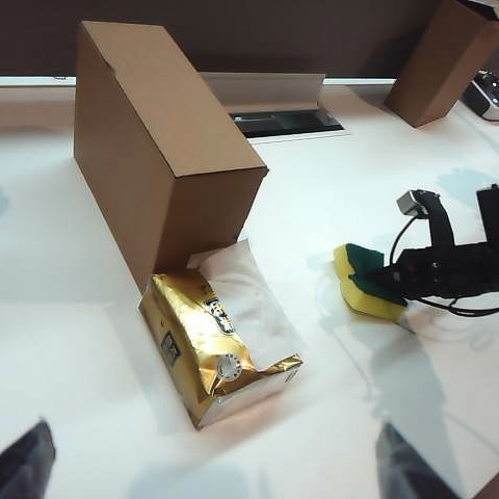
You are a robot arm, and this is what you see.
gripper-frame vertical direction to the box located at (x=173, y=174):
down
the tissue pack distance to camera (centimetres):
39.4
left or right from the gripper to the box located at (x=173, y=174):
left
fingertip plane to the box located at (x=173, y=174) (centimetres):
28.7
